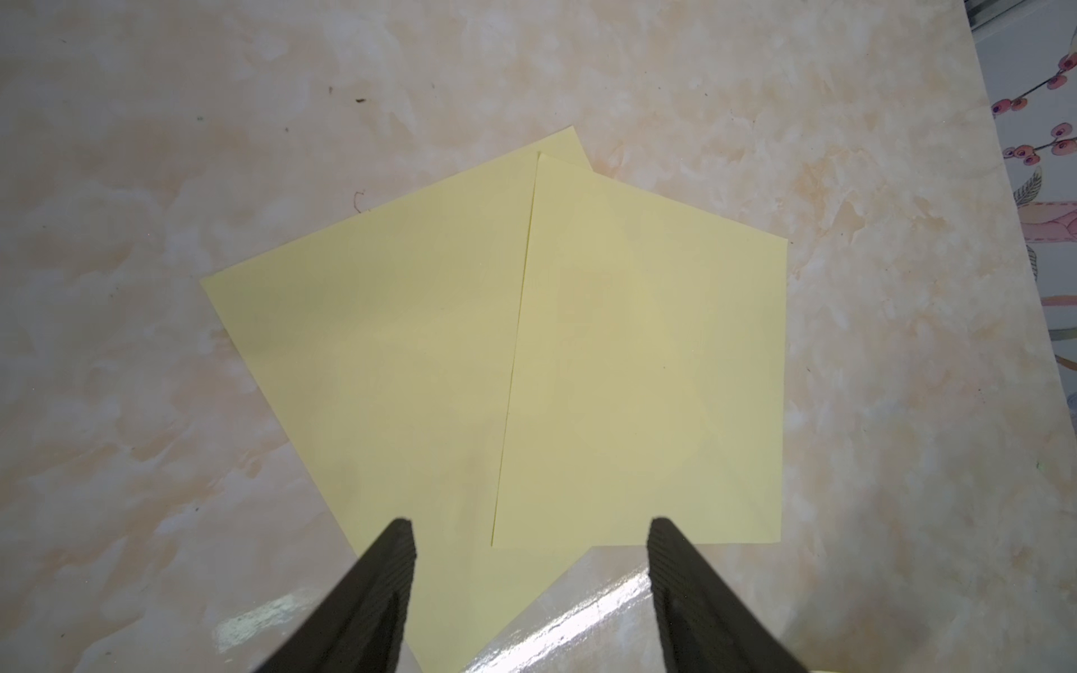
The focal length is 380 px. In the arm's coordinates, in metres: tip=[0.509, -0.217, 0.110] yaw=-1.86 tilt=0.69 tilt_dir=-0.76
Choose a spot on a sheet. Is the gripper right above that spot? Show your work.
Sheet: at (645, 428)
Where the gripper would land: (466, 465)
Error right in the image: about 0.104 m
Error up in the image: about 0.012 m
Image right, in the arm's axes = (cos(yaw), sin(yaw)) = (cos(-1.86), sin(-1.86)) = (-0.285, -0.958)
Image up, in the arm's axes = (-sin(yaw), cos(yaw)) = (0.958, -0.285)
Move = error right * image right + error up * image up = 0.104 * (-0.285, -0.958) + 0.012 * (0.958, -0.285) = (-0.018, -0.103) m
Target = tip + move = (0.509, -0.217) + (-0.018, -0.103) = (0.491, -0.320) m
Distance to move = sqrt((-0.018)^2 + (-0.103)^2) = 0.105 m
Lined up (within 0.02 m)? 0.105 >= 0.02, so no
